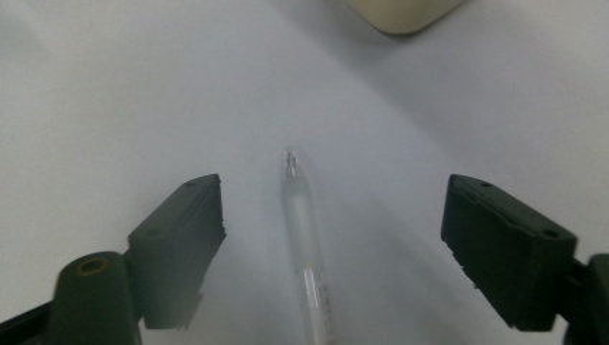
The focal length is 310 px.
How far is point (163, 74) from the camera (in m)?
0.171
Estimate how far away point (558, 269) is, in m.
0.064
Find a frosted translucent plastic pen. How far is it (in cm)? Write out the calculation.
Location: (296, 194)
Endpoints: (292, 250), (319, 245)
Size in the image = √((319 - 292)² + (250 - 245)²) = 27 px
True size ≈ 1.2 cm
Distance = focal length · true size / size in the image = 310 · 1.2 / 27 = 13.8 cm
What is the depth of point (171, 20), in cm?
18.2
